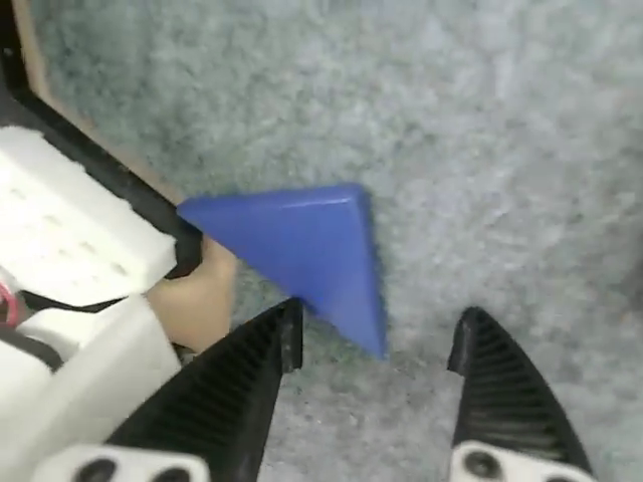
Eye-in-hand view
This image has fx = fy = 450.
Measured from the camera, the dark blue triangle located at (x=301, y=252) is 118 mm away.
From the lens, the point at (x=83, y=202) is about 121 mm away.
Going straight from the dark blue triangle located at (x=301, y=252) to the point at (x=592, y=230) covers 66 mm.
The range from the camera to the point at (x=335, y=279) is 119 mm.
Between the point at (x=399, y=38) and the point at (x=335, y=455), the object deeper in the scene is the point at (x=335, y=455).
